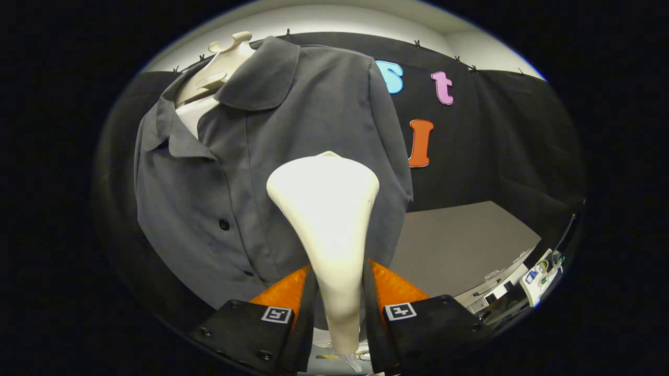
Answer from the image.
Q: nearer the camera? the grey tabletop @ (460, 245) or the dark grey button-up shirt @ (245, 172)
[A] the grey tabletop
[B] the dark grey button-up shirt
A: [B] the dark grey button-up shirt
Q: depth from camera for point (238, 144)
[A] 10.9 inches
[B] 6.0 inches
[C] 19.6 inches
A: [B] 6.0 inches
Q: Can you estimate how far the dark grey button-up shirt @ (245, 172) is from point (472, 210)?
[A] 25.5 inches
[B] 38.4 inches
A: [A] 25.5 inches
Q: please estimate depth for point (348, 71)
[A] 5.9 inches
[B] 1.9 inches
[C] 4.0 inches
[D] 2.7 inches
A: [A] 5.9 inches
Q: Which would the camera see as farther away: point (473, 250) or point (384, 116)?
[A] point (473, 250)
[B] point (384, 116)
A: [A] point (473, 250)
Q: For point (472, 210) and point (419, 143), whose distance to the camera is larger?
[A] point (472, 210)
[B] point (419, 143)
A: [B] point (419, 143)
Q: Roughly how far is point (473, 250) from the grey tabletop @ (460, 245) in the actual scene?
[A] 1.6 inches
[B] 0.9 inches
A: [A] 1.6 inches
